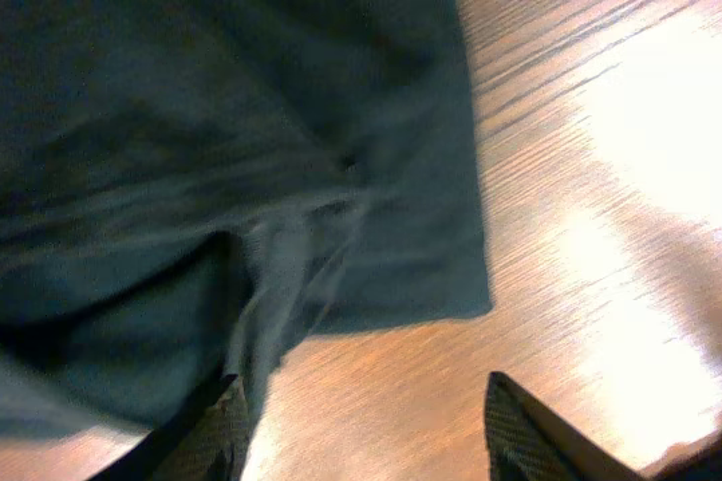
**How much approach distance remains between the fingertips and the fabric located at (210, 194) in millimeters? Just the number.**
92

**Using the camera on my hand, how far up or down is the fabric located at (210, 194) from where I point in millimeters?**
up by 13

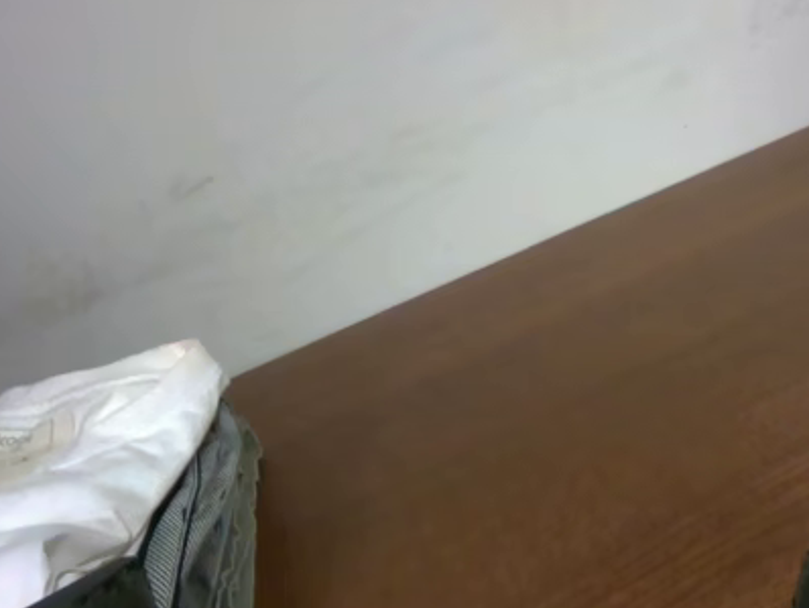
**How much approach distance remains between the fingertips and the fabric located at (11, 495) in millimeters? Just the number.**
142

